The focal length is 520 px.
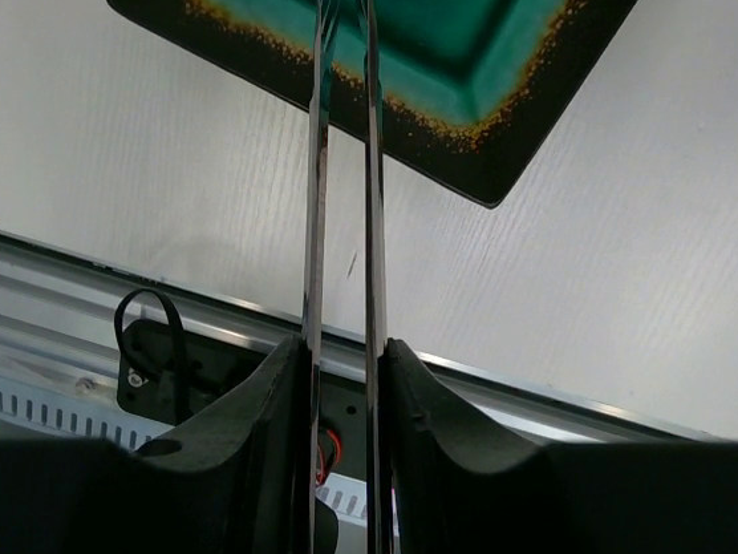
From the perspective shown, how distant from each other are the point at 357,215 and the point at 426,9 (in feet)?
0.343

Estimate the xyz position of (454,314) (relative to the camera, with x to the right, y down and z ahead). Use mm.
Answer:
(49, 22, 302)

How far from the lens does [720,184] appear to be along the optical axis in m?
0.264

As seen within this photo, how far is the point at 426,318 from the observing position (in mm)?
304

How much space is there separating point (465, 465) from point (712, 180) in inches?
10.54

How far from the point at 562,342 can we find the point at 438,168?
0.431 ft

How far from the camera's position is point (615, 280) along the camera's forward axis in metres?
0.288

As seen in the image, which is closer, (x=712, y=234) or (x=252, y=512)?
(x=252, y=512)

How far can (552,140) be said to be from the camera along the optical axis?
262 mm

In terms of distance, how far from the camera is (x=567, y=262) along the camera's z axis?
0.937 ft

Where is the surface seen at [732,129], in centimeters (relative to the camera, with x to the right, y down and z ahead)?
(17.5, -7.1, 25.4)

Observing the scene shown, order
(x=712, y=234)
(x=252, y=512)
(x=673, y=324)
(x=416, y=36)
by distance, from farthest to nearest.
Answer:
(x=673, y=324) > (x=712, y=234) > (x=416, y=36) > (x=252, y=512)

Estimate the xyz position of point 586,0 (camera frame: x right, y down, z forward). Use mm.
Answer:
(92, -118, 223)

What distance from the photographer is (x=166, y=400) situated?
33.4 cm

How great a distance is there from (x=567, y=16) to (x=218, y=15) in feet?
0.506

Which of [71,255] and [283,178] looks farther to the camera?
[71,255]

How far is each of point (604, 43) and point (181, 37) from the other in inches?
7.37

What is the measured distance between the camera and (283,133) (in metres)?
0.269

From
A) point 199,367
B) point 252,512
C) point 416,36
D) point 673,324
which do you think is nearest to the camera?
point 252,512

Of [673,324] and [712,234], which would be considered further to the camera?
[673,324]

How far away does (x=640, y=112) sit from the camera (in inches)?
10.00

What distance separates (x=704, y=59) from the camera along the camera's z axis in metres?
0.244

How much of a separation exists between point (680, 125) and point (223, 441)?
26.8cm
